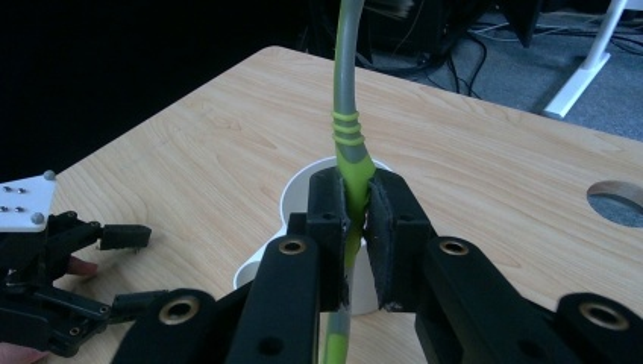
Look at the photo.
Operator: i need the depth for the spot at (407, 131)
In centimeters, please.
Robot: 37.9 cm
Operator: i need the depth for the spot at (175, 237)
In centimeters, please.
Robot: 33.3 cm
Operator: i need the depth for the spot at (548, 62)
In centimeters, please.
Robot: 161.2 cm
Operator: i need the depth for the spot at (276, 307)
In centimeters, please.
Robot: 5.5 cm
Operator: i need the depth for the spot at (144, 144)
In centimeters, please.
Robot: 45.5 cm
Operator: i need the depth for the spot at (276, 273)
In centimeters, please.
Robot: 6.4 cm
